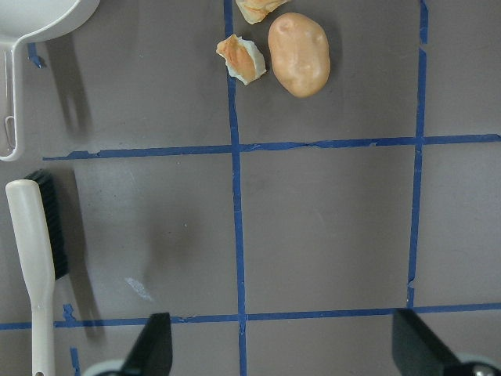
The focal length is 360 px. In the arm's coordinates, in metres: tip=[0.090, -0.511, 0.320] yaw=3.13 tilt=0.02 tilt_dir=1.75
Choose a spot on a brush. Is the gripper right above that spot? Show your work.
Brush: at (32, 200)
Spot straight below the gripper: (260, 200)
Gap right in the picture: about -0.268 m
Gap up in the picture: about 0.016 m
Picture right, in the arm's axes = (cos(yaw), sin(yaw)) = (cos(3.13), sin(3.13)) = (-1.000, 0.012)
Picture up, in the arm's axes = (-sin(yaw), cos(yaw)) = (-0.012, -1.000)
Move = gap right * picture right + gap up * picture up = -0.268 * (-1.000, 0.012) + 0.016 * (-0.012, -1.000) = (0.268, -0.019) m
Target = tip + move = (0.090, -0.511) + (0.268, -0.019) = (0.358, -0.530) m
Distance to move = sqrt(0.268^2 + (-0.019)^2) = 0.269 m
Lined up (within 0.02 m)? 0.269 >= 0.02, so no
